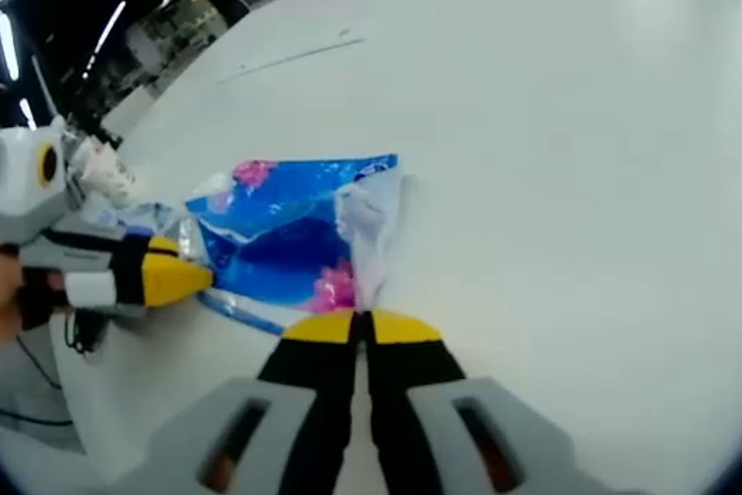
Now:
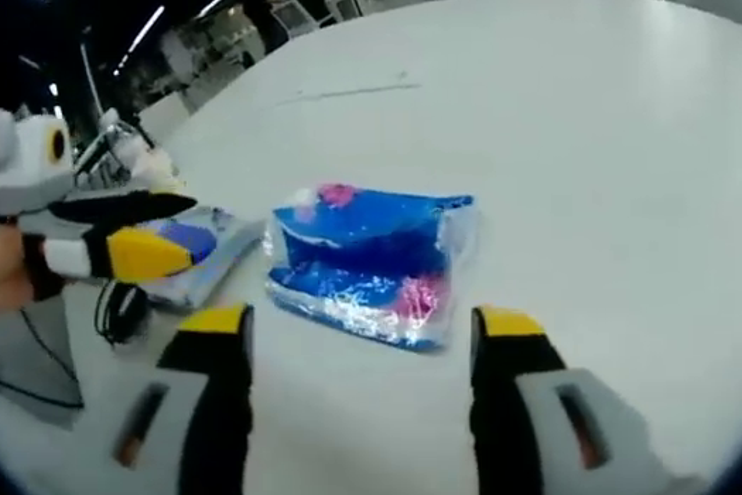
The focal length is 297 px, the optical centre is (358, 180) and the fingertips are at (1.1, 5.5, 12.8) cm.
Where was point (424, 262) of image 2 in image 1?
[340, 245]
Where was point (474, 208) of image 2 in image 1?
[397, 172]
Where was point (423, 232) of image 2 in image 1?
[319, 218]
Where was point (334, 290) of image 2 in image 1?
[252, 286]
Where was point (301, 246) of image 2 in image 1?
[217, 239]
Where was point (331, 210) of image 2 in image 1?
[248, 191]
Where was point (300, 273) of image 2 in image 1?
[222, 268]
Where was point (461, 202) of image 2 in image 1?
[385, 164]
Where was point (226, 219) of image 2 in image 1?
[165, 215]
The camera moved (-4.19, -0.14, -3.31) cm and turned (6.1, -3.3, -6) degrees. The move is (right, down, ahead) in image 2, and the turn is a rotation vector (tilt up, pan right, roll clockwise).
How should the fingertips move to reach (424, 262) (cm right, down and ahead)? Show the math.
Same point in image 1: (340, 245)
Lens distortion: small
Without the rotation = (340, 245) rotated by (-6.1, 3.3, 6) degrees = (348, 277)
Parallax in x = 348 − 424 = -76 px
Pixels from centre = 348 − 358 = -10 px
Depth = (focal length × move right − pixels from centre × move ahead) ÷ parallax = (297 × (-4.19) − (-10) × (-3.31)) ÷ (-76) = (-1244.43 − 33.1) ÷ (-76) = -1277.53 ÷ (-76) = 16.8 cm
Right of the camera ≈ 3.9 cm
Down from the camera ≈ 4.8 cm
From the fingertips = (right, down, depth) − fingertips = (3.9, 4.8, 16.8) − (1.1, 5.5, 12.8) = (2.8, -0.7, 4.0) cm
Would closing now pinch that exact spot? no
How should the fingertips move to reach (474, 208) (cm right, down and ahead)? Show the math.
Same point in image 1: (397, 172)
Lens distortion: too large to triangulate
Depth by eye ≈ 18.8 cm
Right of the camera ≈ 7.7 cm
Down from the camera ≈ 1.9 cm
From the fingertips = (right, down, depth) − fingertips = (7.7, 1.9, 18.8) − (1.1, 5.5, 12.8) = (6.6, -3.6, 6.0) cm
Would closing now pinch that exact spot? no
